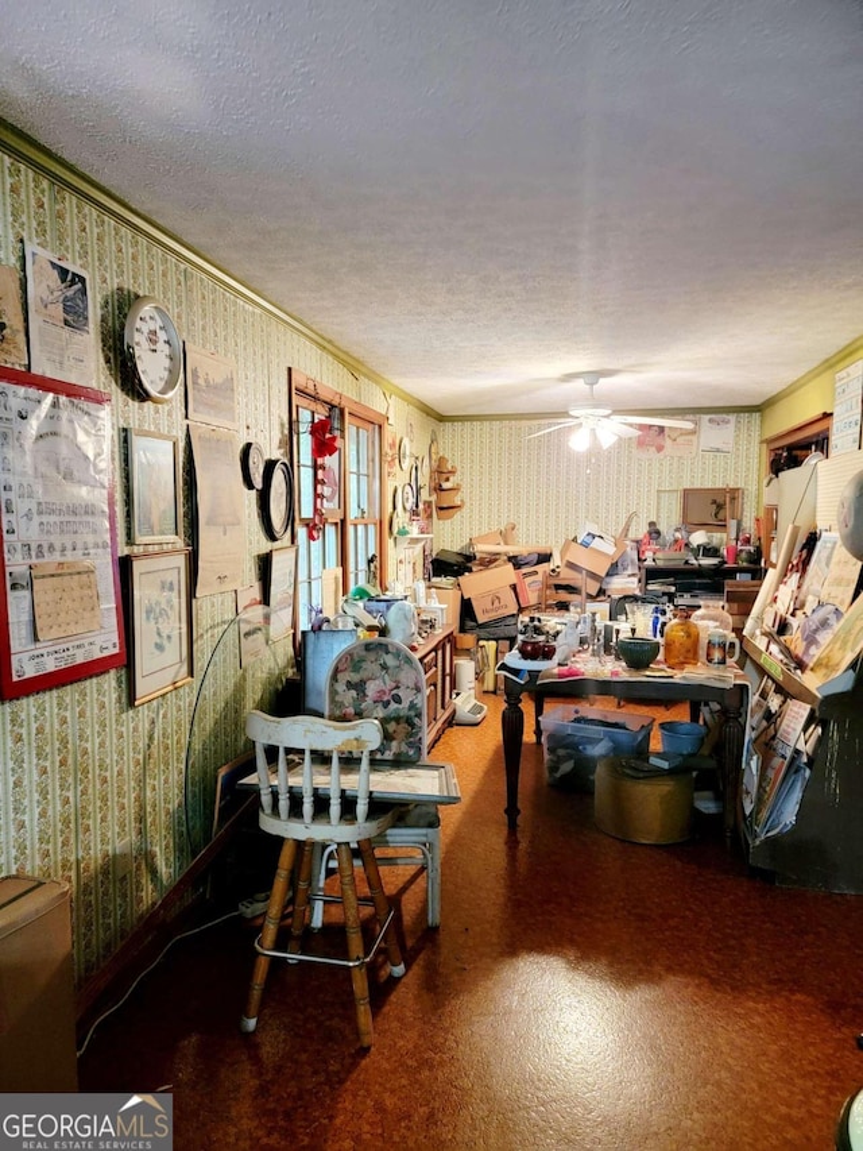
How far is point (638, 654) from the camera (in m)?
3.461
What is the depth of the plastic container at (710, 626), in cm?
389.6
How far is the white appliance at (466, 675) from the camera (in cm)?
557.8
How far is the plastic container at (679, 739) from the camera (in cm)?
385.9
